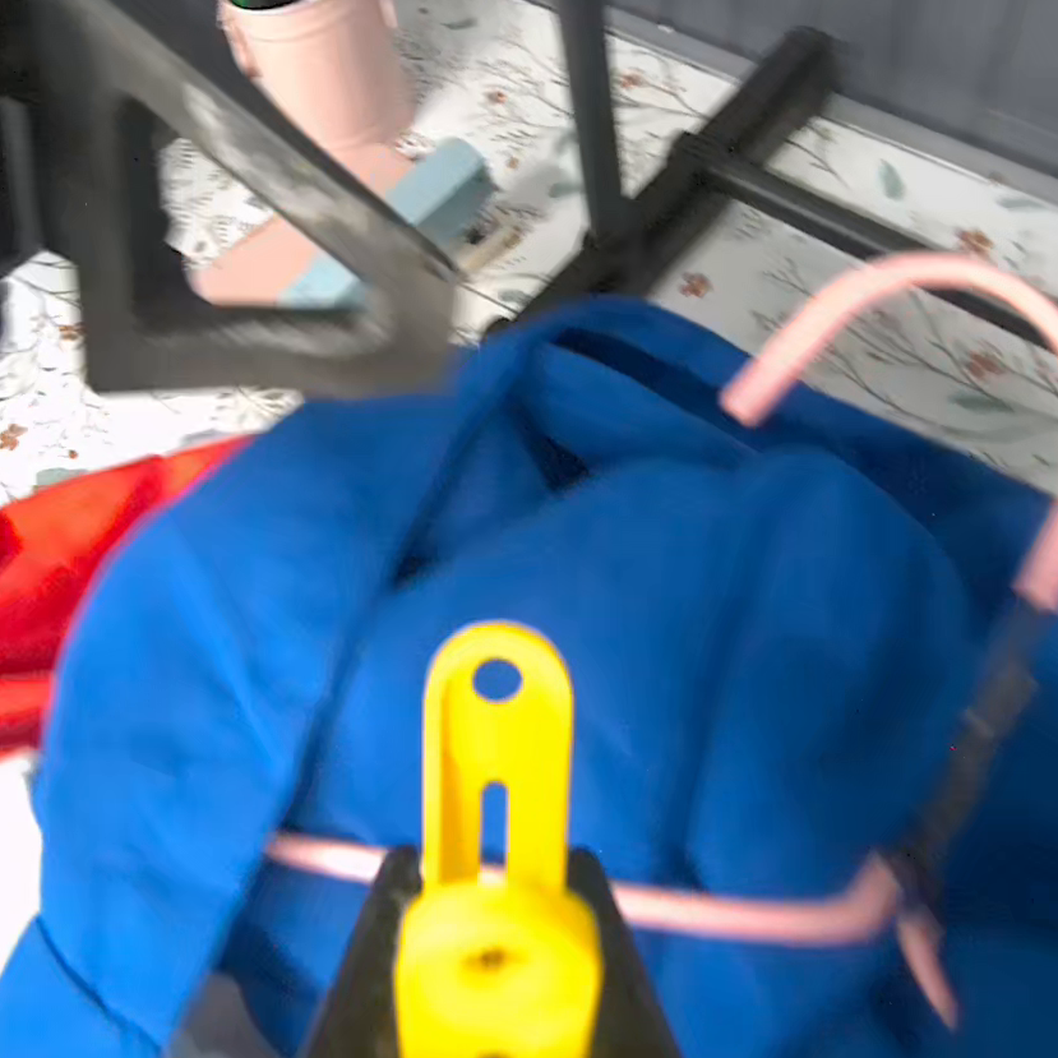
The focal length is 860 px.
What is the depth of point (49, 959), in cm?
15.3
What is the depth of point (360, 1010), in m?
0.062
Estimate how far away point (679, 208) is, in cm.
47.7
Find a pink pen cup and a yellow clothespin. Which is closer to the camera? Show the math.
Pink pen cup: at (313, 49), depth ≈ 51.6 cm
Yellow clothespin: at (500, 942), depth ≈ 6.1 cm
Comparison: 6.1 < 51.6
Closer: yellow clothespin
